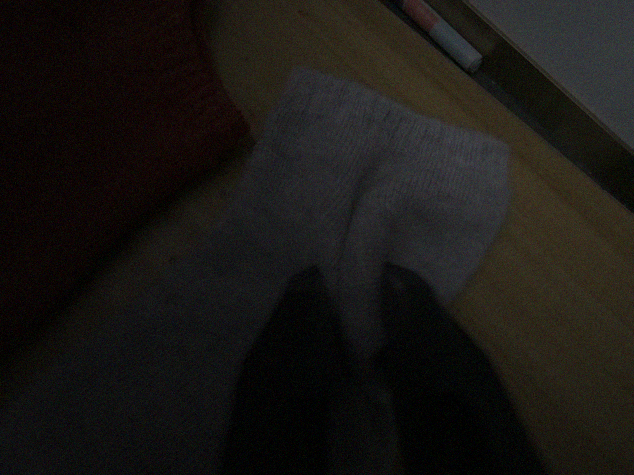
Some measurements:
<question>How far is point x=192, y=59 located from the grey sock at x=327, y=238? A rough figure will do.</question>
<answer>7 cm</answer>
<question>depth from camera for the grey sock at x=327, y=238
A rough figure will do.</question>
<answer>10 cm</answer>
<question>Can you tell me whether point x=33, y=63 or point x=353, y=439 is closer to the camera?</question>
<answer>point x=353, y=439</answer>
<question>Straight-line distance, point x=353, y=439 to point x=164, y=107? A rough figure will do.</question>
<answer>11 cm</answer>
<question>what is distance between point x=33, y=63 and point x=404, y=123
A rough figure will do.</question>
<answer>11 cm</answer>
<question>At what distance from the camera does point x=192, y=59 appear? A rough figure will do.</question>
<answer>12 cm</answer>
